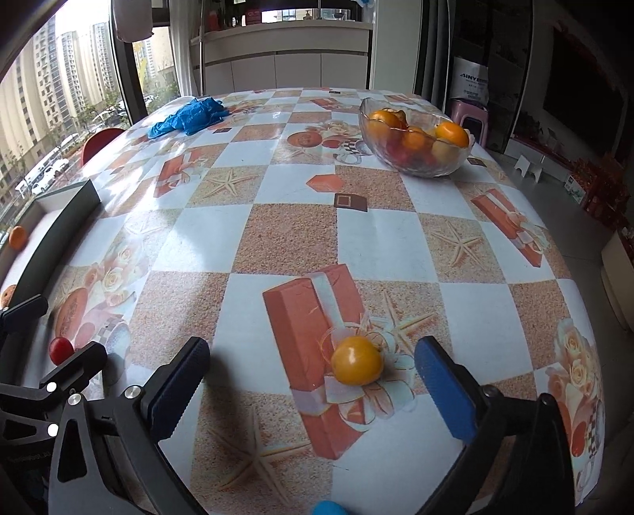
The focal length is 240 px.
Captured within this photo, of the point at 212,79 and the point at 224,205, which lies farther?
the point at 212,79

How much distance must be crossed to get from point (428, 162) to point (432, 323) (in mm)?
145

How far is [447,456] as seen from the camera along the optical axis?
76 mm

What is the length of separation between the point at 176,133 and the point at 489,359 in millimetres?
486

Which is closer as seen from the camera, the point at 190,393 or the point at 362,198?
the point at 190,393

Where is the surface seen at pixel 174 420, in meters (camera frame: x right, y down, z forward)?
(-0.050, 0.055, 0.067)

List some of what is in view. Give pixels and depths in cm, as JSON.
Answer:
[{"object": "yellow-orange tomato", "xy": [358, 361], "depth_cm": 9.1}]

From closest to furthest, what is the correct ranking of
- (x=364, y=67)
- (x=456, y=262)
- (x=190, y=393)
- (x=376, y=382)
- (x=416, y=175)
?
1. (x=190, y=393)
2. (x=376, y=382)
3. (x=456, y=262)
4. (x=416, y=175)
5. (x=364, y=67)

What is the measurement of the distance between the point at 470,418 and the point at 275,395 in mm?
81

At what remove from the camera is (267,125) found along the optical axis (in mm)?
298

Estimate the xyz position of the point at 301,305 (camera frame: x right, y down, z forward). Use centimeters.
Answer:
(-0.5, 1.9, 12.9)

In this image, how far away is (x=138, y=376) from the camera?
0.099 m

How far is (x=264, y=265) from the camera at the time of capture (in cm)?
14.5

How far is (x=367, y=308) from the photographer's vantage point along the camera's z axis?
5.02 inches

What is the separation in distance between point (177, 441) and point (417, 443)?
0.368 ft

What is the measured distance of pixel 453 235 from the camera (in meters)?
0.161

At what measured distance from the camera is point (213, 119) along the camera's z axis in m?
0.328

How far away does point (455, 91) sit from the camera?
1.013 metres
